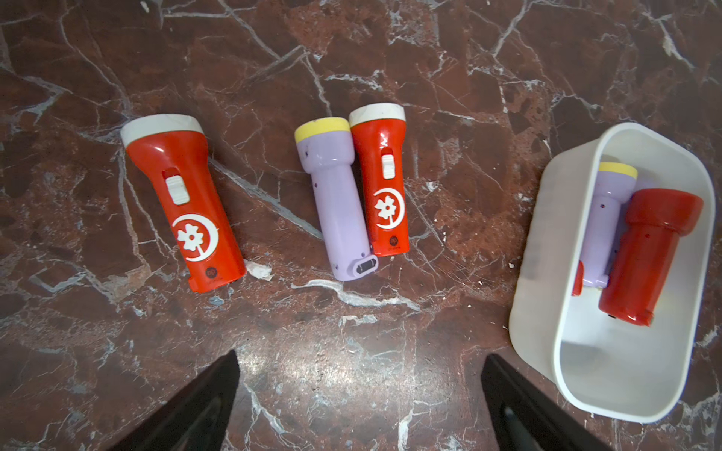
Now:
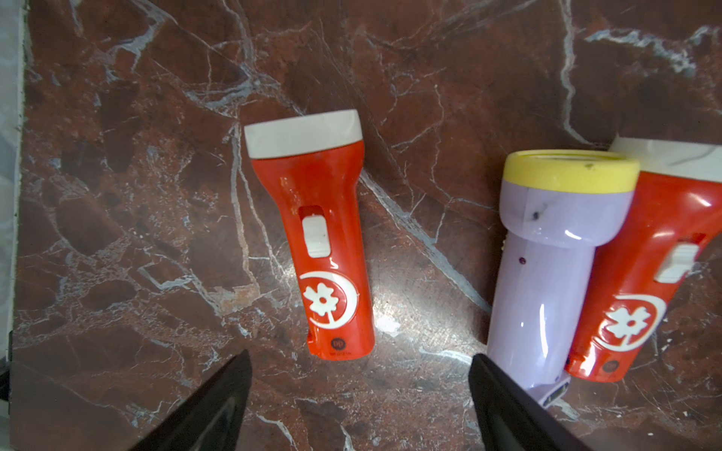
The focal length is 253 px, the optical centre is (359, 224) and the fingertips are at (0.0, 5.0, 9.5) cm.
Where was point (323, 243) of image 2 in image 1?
[183, 192]
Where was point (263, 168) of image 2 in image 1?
[131, 149]
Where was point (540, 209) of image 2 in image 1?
[306, 150]
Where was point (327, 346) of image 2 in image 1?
[203, 277]
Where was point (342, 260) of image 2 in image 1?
[199, 204]
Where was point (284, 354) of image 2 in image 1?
[179, 324]
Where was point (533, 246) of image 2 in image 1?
[316, 174]
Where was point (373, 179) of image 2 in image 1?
[226, 168]
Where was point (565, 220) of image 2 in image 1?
[318, 150]
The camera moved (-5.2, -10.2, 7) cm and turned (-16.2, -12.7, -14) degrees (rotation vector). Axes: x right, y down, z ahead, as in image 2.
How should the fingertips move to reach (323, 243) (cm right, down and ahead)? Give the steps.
Match in image 1: (183, 192)
Lens distortion: small
With the camera's turn undone = (183, 192) rotated by (16.2, 12.7, 14) degrees = (264, 88)
Disparity in y = 88 - 243 = -155 px
Pixels from centre = 88 - 224 = -136 px
Depth = (focal length * move down - pixels from centre * move ahead) / disparity = (253 * (-10.2) - (-136) * 7) / (-155) = (-2580.6 - (-952)) / (-155) = -1628.6 / (-155) = 10.5 cm
Right of the camera = (x - centre x) * depth / focal length = (323 - 359) * 10.5 / 253 = -1.5 cm
Down from the camera = (y - centre y) * depth / focal length = (243 - 224) * 10.5 / 253 = 0.8 cm
Offset = (right, down, depth) - fingertips = (-1.5, 0.8, 10.5) - (0.0, 5.0, 9.5) = (-1.5, -4.2, 1.0) cm
Between the fingers? no
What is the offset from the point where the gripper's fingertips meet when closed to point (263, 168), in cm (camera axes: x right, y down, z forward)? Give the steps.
Match in image 1: (131, 149)
Lens distortion: small
With the camera's turn undone = (131, 149) rotated by (16.2, 12.7, 14) degrees = (223, 33)
Disparity in y = 33 - 168 = -135 px
Pixels from centre = 33 - 224 = -191 px
Depth = (focal length * move down - pixels from centre * move ahead) / disparity = (253 * (-10.2) - (-191) * 7) / (-135) = (-2580.6 - (-1337)) / (-135) = -1243.6 / (-135) = 9.2 cm
Right of the camera = (x - centre x) * depth / focal length = (263 - 359) * 9.2 / 253 = -3.5 cm
Down from the camera = (y - centre y) * depth / focal length = (168 - 224) * 9.2 / 253 = -2.0 cm
Offset = (right, down, depth) - fingertips = (-3.5, -2.0, 9.2) - (0.0, 5.0, 9.5) = (-3.5, -7.0, -0.3) cm
Between the fingers? no
